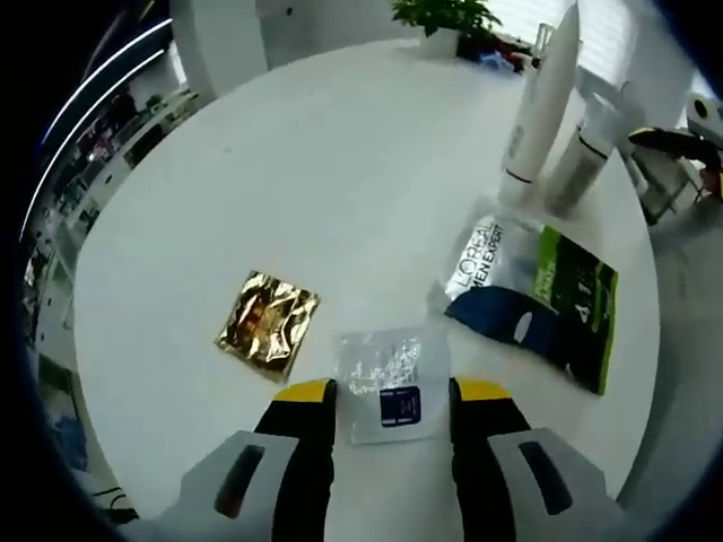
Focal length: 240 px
1. Could you work out the distance between the white round table at pixel (315, 169) and pixel (528, 201) in m? Just the number.
0.208
2. What's the camera's distance to the gold foil sachet at pixel (268, 322) in m? Just the number.
0.143
3. How far off is the white round table at pixel (315, 169) from whoever took this picture in m? Just the number.
0.213
4. What's the distance from my viewpoint to pixel (303, 141) in m? Just the number.
0.244
5. How far back from the lens is the tall white tube at pixel (543, 102) in m? Just the number.
0.094
